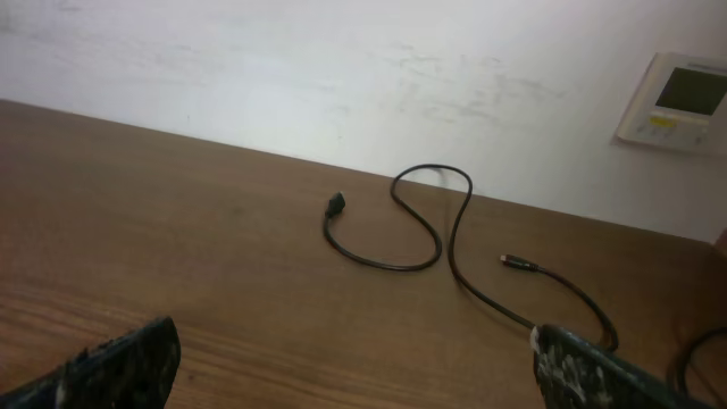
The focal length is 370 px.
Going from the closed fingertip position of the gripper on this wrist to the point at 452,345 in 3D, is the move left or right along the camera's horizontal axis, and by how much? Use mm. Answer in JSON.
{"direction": "right", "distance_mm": 83}

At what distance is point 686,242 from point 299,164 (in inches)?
25.86

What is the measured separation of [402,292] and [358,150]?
0.305 metres

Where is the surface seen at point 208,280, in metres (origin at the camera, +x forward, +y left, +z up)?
(0.350, 0.144, -0.073)

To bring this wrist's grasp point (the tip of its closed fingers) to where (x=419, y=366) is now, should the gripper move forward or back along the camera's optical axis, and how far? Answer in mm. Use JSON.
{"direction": "forward", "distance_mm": 209}

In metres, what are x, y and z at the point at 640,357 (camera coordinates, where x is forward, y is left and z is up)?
(0.355, -0.272, -0.149)

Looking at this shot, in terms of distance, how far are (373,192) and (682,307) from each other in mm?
416

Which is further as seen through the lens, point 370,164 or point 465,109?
point 370,164

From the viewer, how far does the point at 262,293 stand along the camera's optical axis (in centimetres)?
34.6

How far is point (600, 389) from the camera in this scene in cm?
7.0

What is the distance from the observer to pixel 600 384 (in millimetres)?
70

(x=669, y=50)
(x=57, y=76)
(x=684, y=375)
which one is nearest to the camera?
(x=684, y=375)

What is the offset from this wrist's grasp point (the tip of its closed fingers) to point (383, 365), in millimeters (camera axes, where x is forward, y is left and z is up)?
(204, -19, -96)

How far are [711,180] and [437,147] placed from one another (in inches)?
16.82

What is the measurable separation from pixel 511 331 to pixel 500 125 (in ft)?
1.100

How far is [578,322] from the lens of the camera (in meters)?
0.385

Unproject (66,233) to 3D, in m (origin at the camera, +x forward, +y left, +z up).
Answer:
(0.373, 0.300, -0.030)

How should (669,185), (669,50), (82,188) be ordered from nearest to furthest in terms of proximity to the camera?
(82,188)
(669,50)
(669,185)

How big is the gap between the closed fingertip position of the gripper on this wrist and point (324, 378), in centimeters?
21.0

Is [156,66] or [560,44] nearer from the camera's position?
[560,44]

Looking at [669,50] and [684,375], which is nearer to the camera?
[684,375]

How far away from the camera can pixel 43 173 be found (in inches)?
18.23

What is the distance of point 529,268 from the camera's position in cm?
45.3

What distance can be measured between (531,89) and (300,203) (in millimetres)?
378

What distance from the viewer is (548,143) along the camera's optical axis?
577mm

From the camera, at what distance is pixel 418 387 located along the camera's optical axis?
0.937 feet

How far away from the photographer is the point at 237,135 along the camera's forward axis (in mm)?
635
